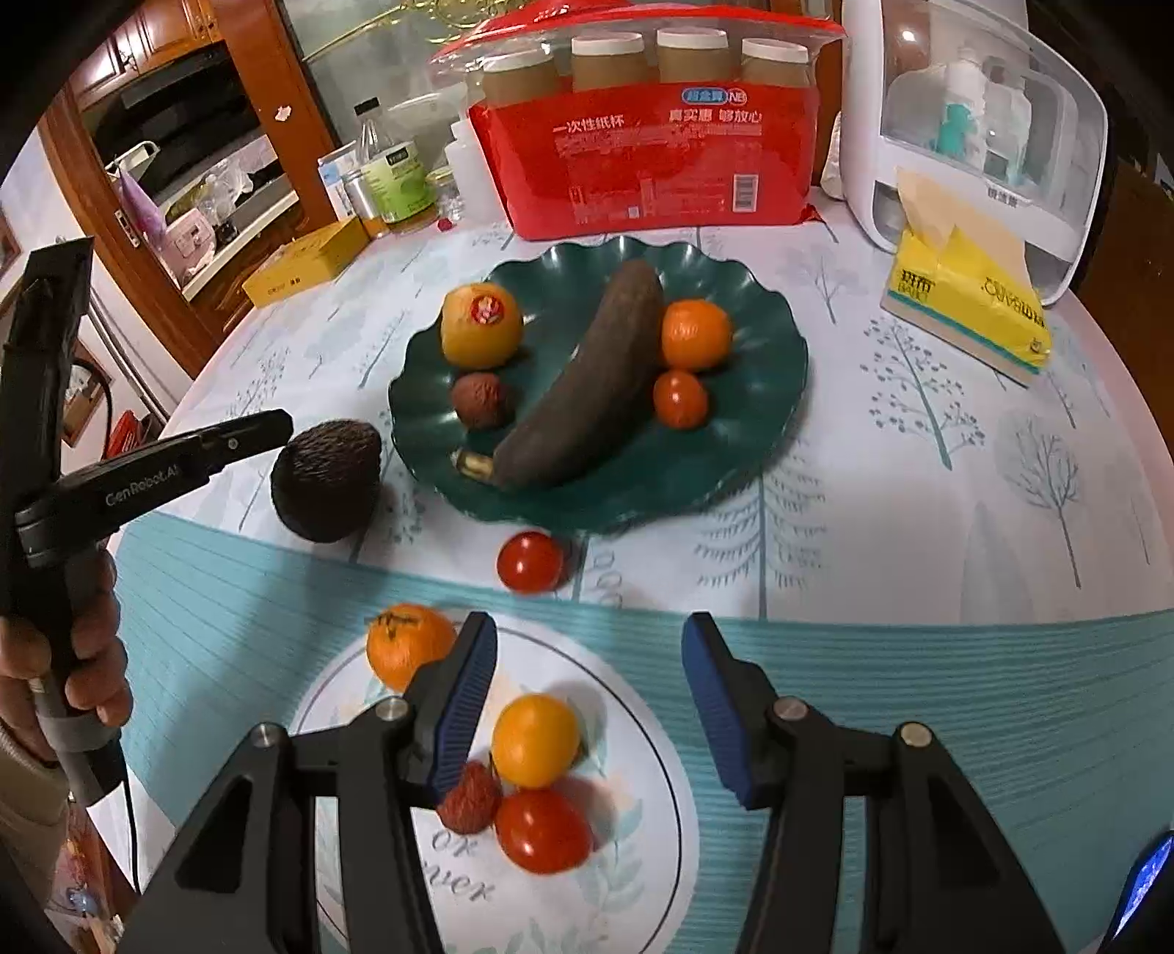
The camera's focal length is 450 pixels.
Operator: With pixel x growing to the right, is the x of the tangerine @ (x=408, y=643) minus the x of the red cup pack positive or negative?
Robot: Negative.
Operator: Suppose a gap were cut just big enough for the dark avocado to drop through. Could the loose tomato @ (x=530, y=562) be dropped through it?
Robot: Yes.
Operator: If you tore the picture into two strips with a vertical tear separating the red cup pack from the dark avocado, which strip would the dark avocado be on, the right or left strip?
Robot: Left.
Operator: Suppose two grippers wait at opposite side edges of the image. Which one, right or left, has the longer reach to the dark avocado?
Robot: Right.
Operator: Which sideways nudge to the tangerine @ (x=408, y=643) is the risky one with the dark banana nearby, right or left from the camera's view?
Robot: Right.
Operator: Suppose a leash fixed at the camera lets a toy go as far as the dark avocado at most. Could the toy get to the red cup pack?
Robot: No.
